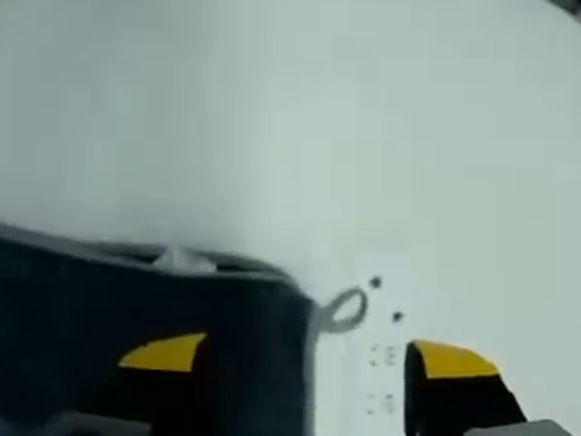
please estimate depth for the spot at 488,228
1: 30.7 centimeters
2: 15.3 centimeters
3: 7.6 centimeters
1
Where along the depth axis is the spot at 385,315, counting from the camera?
1: 27.5 centimeters
2: 60.4 centimeters
3: 292.2 centimeters
4: 132.9 centimeters
1
Give me the depth of the spot at 440,310.
1: 47.6 centimeters
2: 28.3 centimeters
2
The spot at 430,205 vs the spot at 380,398: is the first one nearer the camera?
1: No
2: Yes
1
Determine the distance from the spot at 385,315 to the spot at 363,370.
1: 4.9 centimeters
2: 3.2 centimeters
3: 7.5 centimeters
1
